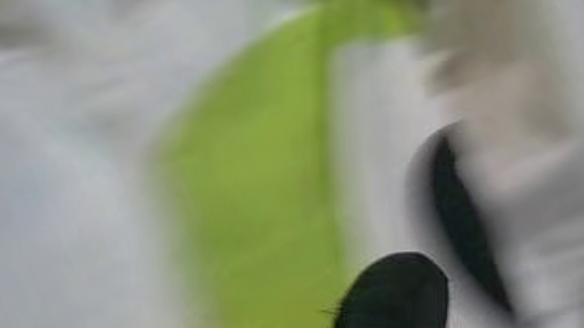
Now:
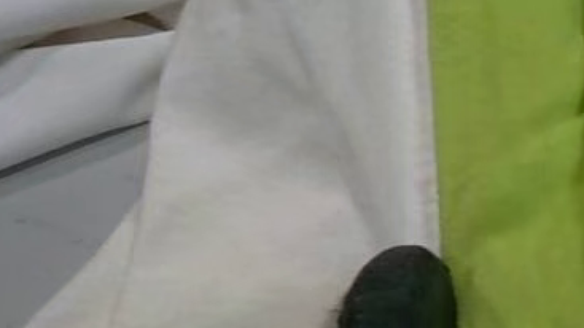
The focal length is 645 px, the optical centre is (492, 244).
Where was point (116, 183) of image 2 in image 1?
out of view
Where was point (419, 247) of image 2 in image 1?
moved
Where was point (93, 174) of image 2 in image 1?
out of view
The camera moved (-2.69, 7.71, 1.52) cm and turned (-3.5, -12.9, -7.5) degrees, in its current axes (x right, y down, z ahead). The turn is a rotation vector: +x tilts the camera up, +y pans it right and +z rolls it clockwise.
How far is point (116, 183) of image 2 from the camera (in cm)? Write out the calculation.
In image 1: out of view, so can't triangulate
Estimated depth ≈ 13.1 cm
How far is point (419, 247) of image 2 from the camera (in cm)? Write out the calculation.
In image 1: it moved, so can't triangulate
Estimated depth ≈ 9.9 cm
